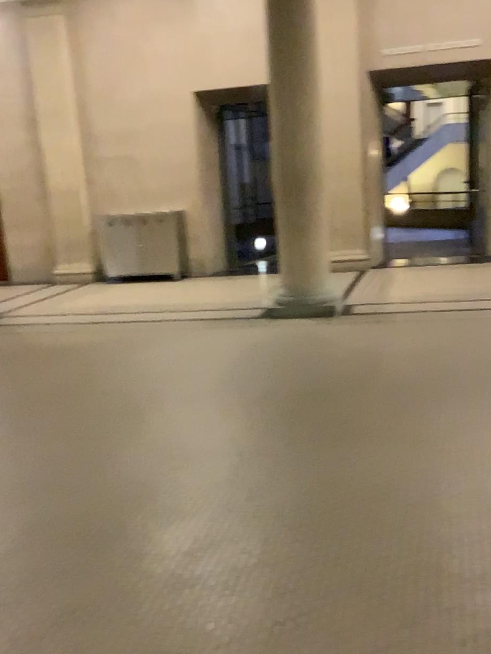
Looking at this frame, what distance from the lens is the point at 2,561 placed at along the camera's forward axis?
3567mm

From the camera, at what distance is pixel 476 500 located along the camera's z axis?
3870mm

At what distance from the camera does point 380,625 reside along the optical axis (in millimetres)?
2869

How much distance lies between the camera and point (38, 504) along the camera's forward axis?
165 inches

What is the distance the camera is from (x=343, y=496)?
403 cm

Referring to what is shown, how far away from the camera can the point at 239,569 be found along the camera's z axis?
11.0 feet

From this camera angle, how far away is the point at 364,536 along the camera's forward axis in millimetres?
3581

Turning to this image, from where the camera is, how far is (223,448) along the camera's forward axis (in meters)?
4.85

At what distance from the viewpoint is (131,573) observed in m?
3.38
